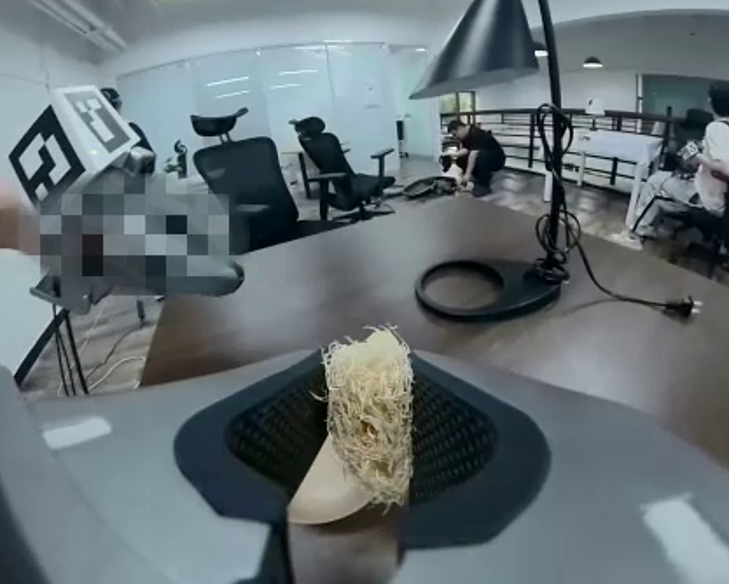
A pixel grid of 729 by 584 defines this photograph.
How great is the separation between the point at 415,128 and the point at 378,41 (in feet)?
5.708

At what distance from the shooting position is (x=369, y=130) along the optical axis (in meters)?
3.842

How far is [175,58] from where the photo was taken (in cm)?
222.8

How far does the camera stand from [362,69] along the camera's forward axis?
3.273 metres

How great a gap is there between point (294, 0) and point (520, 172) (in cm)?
434.4

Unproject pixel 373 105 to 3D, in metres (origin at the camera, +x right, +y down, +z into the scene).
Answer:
(0.138, -3.048, 3.658)

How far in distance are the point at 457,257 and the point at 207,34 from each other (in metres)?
4.448

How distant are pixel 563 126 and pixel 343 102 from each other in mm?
4325

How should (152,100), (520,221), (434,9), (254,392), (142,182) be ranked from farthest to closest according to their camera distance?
(434,9)
(152,100)
(520,221)
(142,182)
(254,392)

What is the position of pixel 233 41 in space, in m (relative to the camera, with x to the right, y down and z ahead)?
(-1.912, -3.345, 2.393)

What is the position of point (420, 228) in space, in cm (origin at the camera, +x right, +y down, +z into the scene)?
(12.5, -13.9, 57.0)

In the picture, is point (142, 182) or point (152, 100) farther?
point (152, 100)

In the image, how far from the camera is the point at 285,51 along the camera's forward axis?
2.755 meters

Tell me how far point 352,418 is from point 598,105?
3.495 m

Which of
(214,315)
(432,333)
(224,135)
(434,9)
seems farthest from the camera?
(434,9)

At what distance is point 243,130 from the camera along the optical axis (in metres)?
3.161

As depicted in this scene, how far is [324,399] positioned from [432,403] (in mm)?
41

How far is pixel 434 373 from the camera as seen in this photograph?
0.094 meters

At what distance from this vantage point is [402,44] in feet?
10.472

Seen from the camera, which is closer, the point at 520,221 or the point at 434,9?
the point at 520,221

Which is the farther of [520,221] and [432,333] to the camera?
[520,221]

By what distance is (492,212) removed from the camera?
598 millimetres

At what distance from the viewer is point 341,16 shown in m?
2.641
